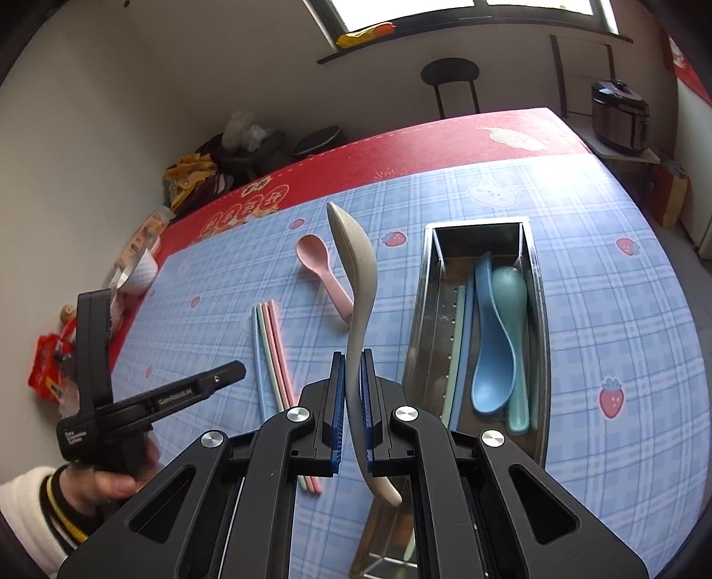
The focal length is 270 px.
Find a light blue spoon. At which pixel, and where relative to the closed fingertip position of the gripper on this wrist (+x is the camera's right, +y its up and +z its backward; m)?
(490,339), offset (0.103, 0.004, -0.056)

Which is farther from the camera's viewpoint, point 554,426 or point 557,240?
point 557,240

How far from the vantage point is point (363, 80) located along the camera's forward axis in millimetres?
929

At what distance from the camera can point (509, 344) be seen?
0.555 ft

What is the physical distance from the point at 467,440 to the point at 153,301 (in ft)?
2.285

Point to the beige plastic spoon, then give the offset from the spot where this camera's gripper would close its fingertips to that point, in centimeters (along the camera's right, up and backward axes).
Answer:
(356,276), offset (0.2, 4.6, -0.2)

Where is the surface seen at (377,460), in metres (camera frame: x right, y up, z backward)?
(0.007, -0.045, -0.065)

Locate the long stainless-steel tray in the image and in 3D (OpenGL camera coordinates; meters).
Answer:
(541,321), at (0.123, -0.016, -0.147)

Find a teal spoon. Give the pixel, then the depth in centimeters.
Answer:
[512,312], 18.2 centimeters

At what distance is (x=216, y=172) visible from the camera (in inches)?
40.16

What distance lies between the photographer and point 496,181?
0.293 meters

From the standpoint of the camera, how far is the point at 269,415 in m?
0.241

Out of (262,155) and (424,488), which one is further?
(262,155)

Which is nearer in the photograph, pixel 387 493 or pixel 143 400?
pixel 387 493

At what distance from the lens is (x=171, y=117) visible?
97.4 cm

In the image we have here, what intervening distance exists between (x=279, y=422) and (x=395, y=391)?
0.043m

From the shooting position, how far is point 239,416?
0.255 meters

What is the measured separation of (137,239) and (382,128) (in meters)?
1.148

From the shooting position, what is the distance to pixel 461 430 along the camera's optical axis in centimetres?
16.7

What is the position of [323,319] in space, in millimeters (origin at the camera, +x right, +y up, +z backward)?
(-28, -24, -284)

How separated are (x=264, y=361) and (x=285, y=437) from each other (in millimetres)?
231
